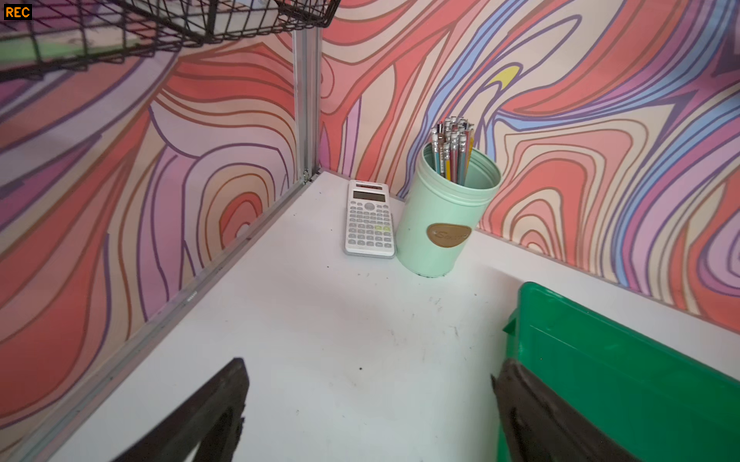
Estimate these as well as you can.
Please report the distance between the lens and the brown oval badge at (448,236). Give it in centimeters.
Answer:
33.3 cm
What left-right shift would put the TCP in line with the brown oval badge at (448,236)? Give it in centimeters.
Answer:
10.0 cm right
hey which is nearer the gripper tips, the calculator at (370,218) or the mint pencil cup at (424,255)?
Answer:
the mint pencil cup
